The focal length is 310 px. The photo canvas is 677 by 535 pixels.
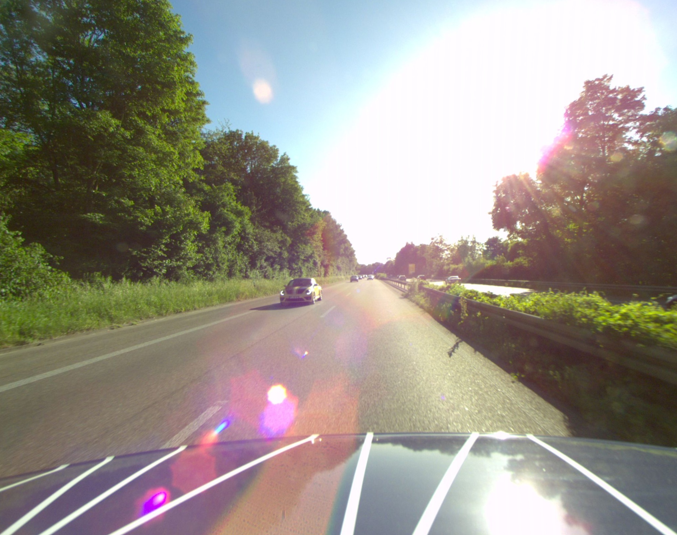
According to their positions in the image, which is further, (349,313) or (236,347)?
(349,313)

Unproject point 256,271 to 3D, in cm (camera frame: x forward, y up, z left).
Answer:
(3457, -53, 850)

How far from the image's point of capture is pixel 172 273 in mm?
21242

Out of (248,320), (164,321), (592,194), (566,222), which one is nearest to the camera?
(248,320)

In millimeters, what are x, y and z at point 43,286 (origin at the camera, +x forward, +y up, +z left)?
(13119, -739, 11078)

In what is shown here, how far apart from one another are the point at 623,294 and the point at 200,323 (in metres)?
24.5

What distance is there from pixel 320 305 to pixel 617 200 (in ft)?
73.1

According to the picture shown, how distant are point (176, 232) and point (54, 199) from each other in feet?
26.5

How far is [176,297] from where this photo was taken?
15177 millimetres

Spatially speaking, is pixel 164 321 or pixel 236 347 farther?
pixel 164 321

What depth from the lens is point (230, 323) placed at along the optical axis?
38.9ft

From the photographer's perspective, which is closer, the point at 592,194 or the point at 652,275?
the point at 652,275

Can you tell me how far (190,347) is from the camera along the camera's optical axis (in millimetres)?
8118

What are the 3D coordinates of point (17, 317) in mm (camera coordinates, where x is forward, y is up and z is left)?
(9391, -1369, 8577)

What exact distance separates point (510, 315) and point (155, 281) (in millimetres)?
19144

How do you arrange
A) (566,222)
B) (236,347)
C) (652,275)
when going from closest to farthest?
1. (236,347)
2. (652,275)
3. (566,222)

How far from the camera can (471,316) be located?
8.50 metres

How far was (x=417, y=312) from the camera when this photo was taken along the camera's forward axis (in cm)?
1294

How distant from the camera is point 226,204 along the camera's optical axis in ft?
97.4

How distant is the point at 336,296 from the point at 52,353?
17.5 meters

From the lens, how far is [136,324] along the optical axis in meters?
12.2

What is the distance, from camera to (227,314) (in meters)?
14.7

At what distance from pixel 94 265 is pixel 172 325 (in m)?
7.67
